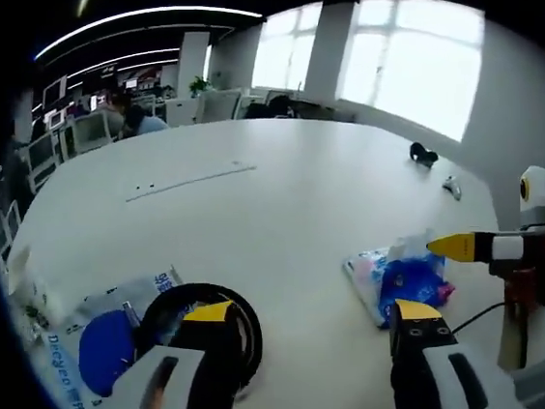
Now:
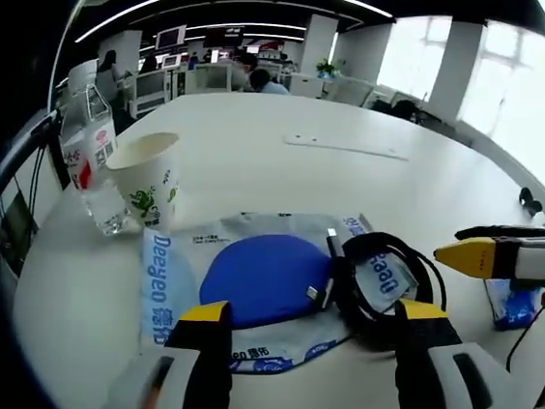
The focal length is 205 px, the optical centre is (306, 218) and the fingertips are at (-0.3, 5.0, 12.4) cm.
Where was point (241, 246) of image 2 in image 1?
[89, 329]
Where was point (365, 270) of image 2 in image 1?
[176, 324]
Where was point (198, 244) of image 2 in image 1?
[69, 334]
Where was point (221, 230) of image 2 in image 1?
[78, 318]
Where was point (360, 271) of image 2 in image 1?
[170, 328]
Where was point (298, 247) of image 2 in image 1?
[118, 321]
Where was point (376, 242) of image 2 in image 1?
[182, 294]
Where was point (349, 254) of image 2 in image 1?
[151, 317]
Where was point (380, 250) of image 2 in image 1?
[189, 300]
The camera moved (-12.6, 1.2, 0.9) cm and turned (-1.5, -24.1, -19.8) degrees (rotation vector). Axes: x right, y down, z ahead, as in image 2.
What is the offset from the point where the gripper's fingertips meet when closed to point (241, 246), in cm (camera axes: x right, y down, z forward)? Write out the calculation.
Match in image 1: (89, 329)
Lens distortion: too large to triangulate
Estimated depth ≈ 16.2 cm
Right of the camera ≈ -5.4 cm
Down from the camera ≈ 2.3 cm
From the fingertips = (right, down, depth) - fingertips = (-5.4, 2.3, 16.2) - (-0.3, 5.0, 12.4) = (-5.1, -2.7, 3.8) cm
Between the fingers? no
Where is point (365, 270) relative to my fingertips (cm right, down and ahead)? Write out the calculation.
Match in image 1: (176, 324)
Lens distortion: too large to triangulate
Estimated depth ≈ 16.8 cm
Right of the camera ≈ 5.1 cm
Down from the camera ≈ 4.5 cm
From the fingertips = (right, down, depth) - fingertips = (5.1, 4.5, 16.8) - (-0.3, 5.0, 12.4) = (5.4, -0.5, 4.4) cm
Between the fingers? no
